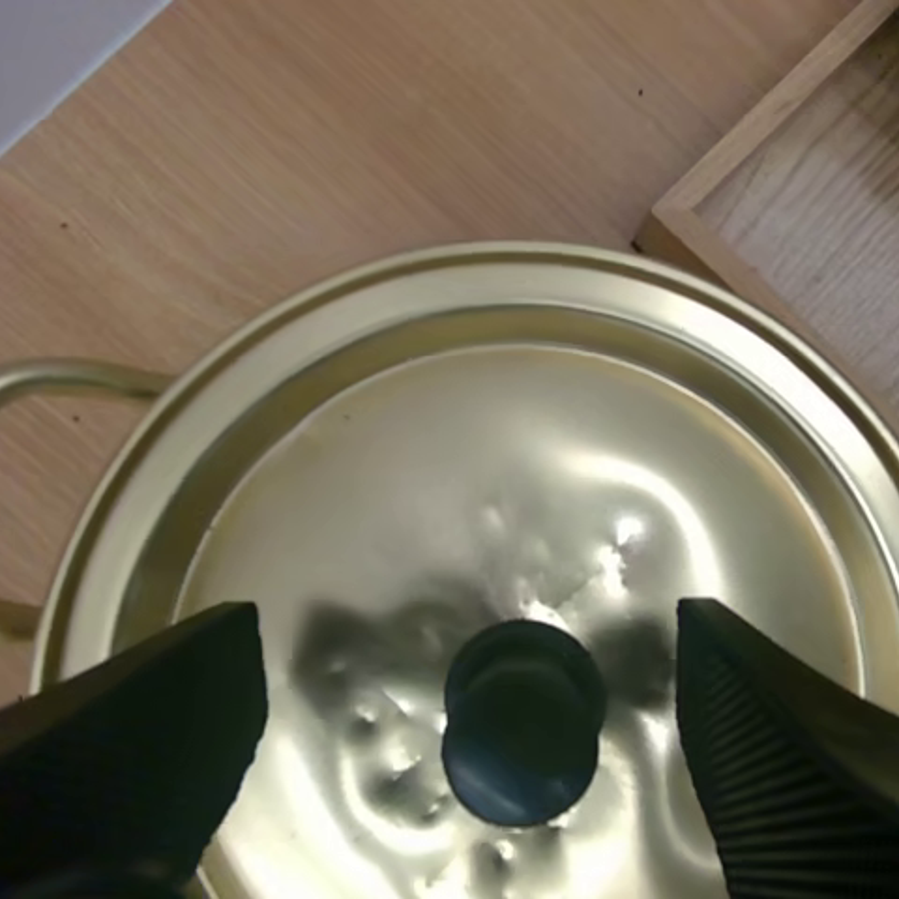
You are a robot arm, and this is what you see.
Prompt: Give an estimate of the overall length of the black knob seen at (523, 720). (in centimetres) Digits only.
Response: 3.4

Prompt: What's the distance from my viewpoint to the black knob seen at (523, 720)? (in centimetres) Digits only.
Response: 10.5

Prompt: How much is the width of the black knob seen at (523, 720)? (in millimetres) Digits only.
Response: 23

